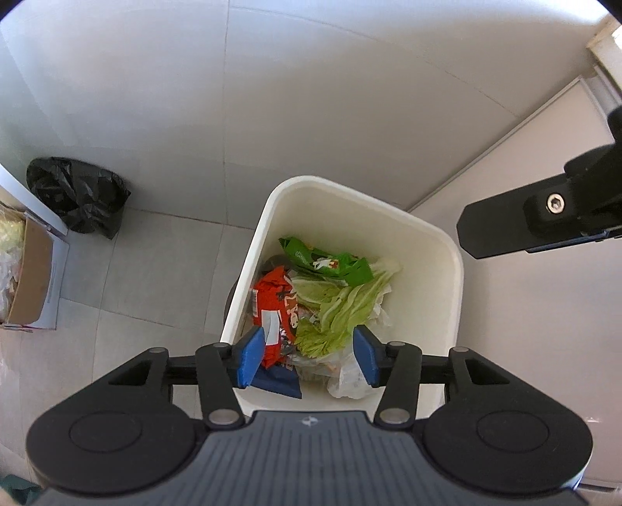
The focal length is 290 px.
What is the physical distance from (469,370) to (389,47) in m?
0.274

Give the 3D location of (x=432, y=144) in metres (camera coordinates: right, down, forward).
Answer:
(0.162, -0.157, 0.331)

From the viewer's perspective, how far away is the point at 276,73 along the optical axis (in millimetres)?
260

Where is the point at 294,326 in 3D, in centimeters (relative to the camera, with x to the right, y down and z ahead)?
(-1.7, 6.9, 31.5)

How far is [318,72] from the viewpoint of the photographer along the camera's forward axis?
9.96 inches

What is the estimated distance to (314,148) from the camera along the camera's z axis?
0.382 m

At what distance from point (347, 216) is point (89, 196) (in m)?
0.550

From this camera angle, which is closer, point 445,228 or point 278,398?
point 278,398

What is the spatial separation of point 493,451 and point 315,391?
0.298m

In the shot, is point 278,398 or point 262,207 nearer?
point 278,398

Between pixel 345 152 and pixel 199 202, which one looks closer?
pixel 345 152

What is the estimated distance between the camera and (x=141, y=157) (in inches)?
16.88

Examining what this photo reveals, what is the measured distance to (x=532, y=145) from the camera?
0.760ft

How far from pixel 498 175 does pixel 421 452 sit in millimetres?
352

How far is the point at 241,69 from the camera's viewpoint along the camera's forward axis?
25.5 cm

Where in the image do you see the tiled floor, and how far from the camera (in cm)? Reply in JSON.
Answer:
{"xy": [155, 273], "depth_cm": 64.6}

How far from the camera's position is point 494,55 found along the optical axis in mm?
178

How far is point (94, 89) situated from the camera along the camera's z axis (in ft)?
0.849
